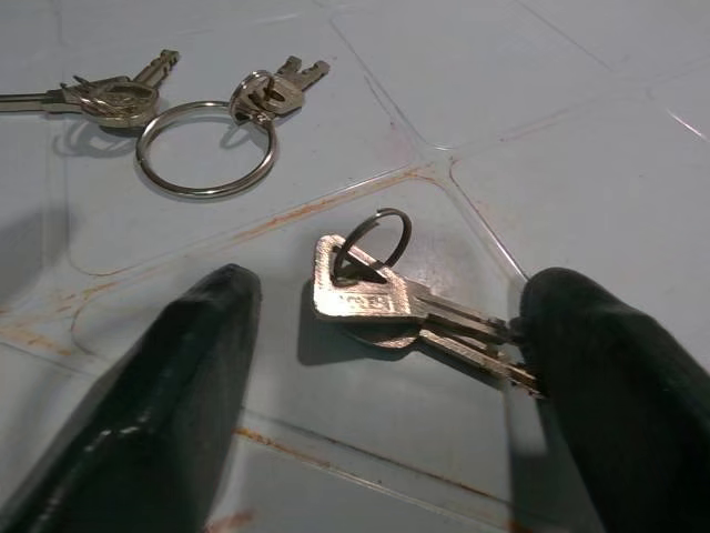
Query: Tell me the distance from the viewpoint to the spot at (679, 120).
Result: about 16.9 cm
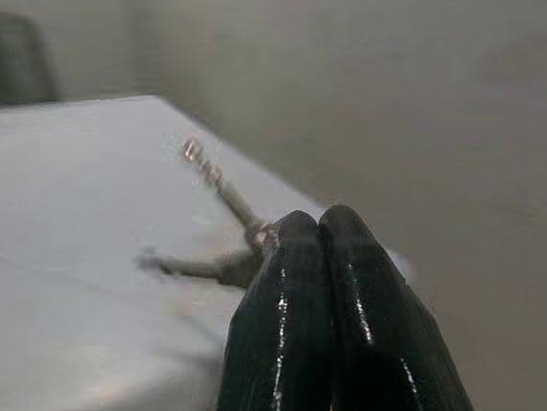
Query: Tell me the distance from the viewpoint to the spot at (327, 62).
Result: about 76.4 cm
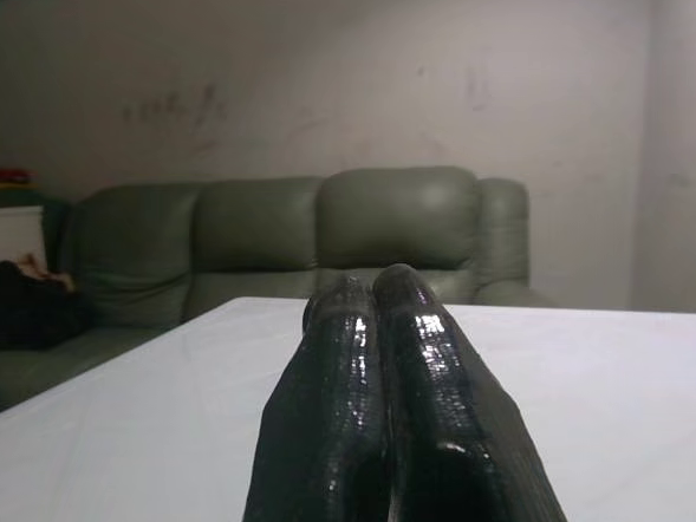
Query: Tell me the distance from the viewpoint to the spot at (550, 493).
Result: about 6.2 cm
